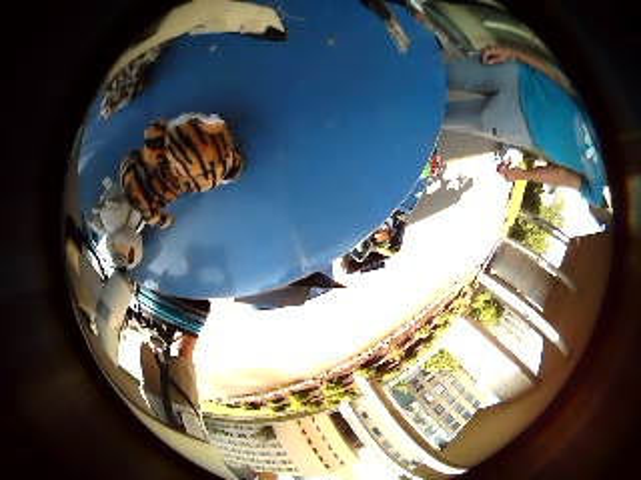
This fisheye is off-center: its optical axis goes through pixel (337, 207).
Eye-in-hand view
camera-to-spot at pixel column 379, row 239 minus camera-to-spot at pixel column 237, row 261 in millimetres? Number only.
932

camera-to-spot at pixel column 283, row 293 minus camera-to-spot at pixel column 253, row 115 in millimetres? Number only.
507

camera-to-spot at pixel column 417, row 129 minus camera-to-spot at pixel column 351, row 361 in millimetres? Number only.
-2914

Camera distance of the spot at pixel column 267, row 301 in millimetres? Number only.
652

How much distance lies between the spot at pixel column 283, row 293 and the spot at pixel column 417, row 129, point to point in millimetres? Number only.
798

